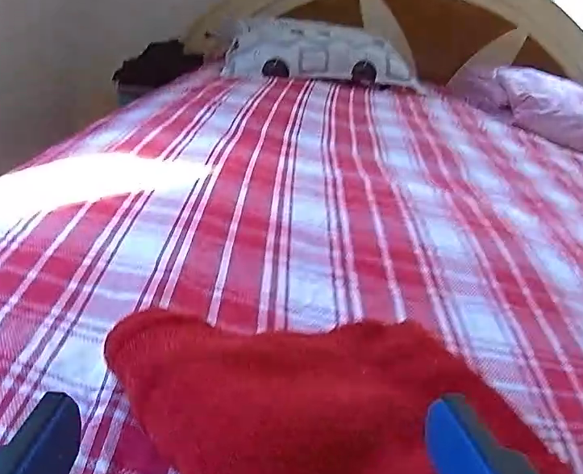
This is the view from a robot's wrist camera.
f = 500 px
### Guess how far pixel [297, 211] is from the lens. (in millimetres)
540 mm.

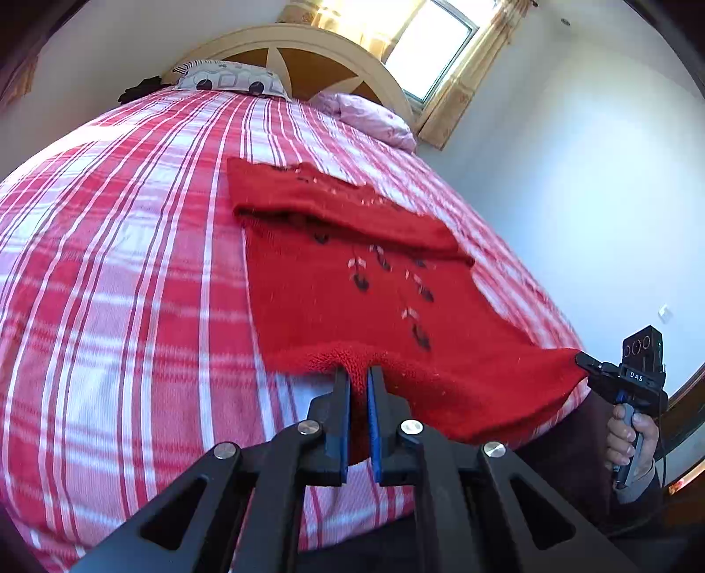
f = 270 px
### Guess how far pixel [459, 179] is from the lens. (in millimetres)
2112 mm.

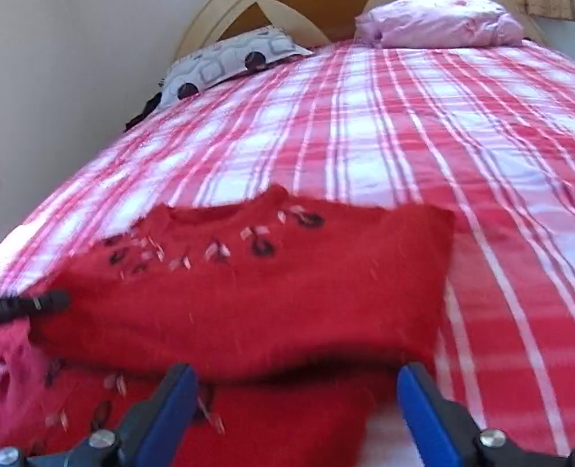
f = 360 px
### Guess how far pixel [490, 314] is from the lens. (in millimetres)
183 mm.

